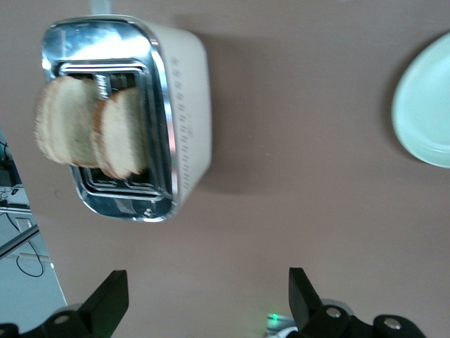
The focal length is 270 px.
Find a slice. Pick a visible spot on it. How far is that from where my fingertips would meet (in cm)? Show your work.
Where the fingertips would meet: pixel (210, 275), depth ~ 16.4 cm
Slice: pixel (117, 136), depth ~ 30.1 cm
Forward = object depth - fingertip depth = 30.1 - 16.4 = 13.7 cm
Right of the fingertips ~ -11.1 cm
Down from the fingertips ~ -10.1 cm
Total distance = sqrt(forward**2 + right**2 + down**2) = sqrt(13.7**2 + (-11.1)**2 + (-10.1)**2) = 20.3 cm
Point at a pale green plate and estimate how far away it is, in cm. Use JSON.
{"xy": [420, 105], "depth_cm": 40.5}
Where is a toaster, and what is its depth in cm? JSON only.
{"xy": [122, 52], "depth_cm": 28.5}
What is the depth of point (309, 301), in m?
0.114
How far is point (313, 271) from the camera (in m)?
0.571
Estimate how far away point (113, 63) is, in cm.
29.3
